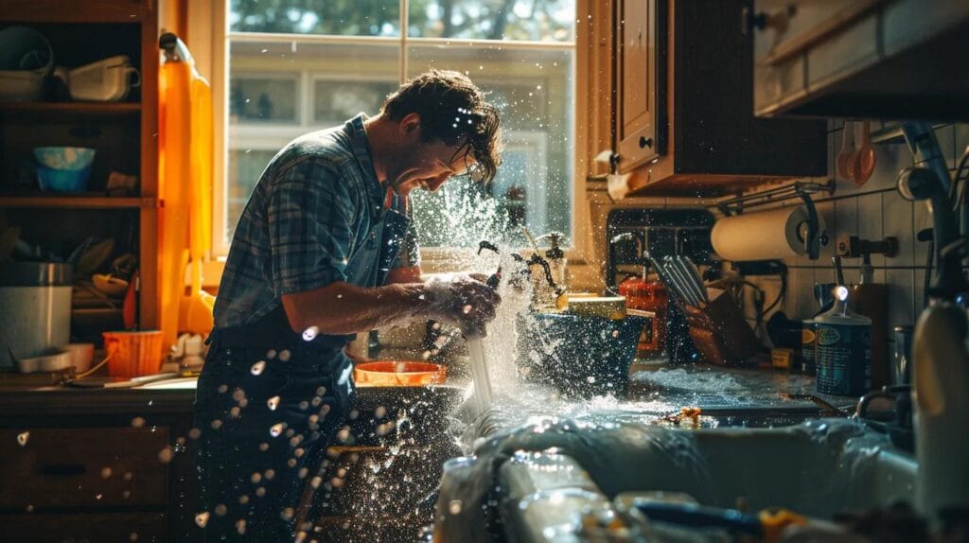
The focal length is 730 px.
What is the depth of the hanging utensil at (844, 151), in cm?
177.9
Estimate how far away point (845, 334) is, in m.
1.592
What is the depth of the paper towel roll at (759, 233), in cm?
206.1
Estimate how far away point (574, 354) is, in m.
1.750
